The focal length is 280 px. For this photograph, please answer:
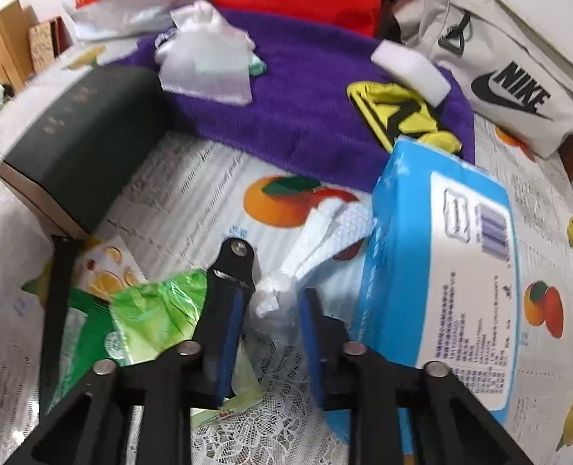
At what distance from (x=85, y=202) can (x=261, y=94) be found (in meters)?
0.17

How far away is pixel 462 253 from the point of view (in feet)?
0.36

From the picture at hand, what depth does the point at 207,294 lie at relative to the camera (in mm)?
126

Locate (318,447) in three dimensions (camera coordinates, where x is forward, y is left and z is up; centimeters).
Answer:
(11.7, -1.9, -11.7)

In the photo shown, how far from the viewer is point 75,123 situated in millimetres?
122

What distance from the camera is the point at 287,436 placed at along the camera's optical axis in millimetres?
118

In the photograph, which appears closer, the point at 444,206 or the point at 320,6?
the point at 444,206

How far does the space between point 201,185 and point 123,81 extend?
3.74 inches

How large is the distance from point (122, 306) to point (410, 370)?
0.12m

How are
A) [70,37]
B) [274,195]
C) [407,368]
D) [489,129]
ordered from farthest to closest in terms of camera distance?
[70,37], [489,129], [274,195], [407,368]

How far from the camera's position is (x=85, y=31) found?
0.894 feet

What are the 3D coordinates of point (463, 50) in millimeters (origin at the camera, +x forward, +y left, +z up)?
(225, -215, 212)

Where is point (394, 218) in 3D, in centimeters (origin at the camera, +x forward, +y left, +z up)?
(12.3, -5.1, 0.6)

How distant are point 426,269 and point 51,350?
0.686ft

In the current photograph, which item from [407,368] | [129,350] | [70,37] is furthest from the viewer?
[70,37]

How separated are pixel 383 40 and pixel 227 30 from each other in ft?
0.68

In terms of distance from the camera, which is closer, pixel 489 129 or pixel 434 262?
pixel 434 262

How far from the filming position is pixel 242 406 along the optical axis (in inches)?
4.29

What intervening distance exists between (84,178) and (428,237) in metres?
0.19

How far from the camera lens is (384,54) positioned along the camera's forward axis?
226mm

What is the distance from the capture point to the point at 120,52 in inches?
10.59

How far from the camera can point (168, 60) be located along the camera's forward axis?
215 mm

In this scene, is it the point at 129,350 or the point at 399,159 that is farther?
the point at 399,159
